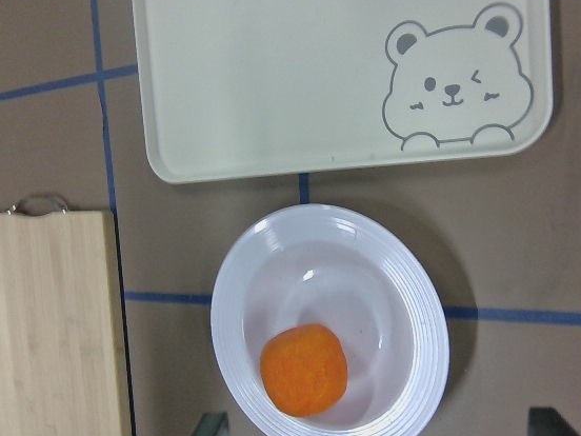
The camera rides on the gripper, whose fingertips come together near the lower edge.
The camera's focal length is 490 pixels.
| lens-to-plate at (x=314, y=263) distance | 0.433 m. |
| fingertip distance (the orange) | 0.236 m. |
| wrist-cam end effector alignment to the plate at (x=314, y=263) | Left by 0.035 m / up by 0.009 m. |
